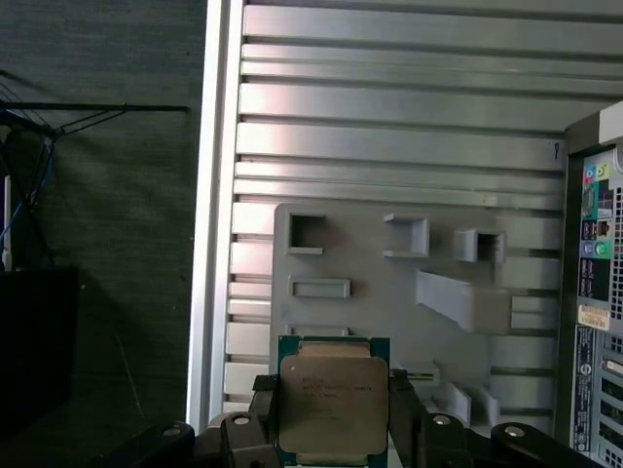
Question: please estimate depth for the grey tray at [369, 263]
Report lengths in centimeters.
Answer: 38 centimeters

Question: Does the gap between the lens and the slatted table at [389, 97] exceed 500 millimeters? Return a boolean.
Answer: False

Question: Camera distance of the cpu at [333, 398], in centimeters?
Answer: 15 centimeters

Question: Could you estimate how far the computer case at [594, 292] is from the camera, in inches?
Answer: 14 inches

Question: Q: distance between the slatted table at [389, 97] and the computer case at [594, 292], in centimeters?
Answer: 26 centimeters

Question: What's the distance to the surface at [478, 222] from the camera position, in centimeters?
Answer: 38 centimeters

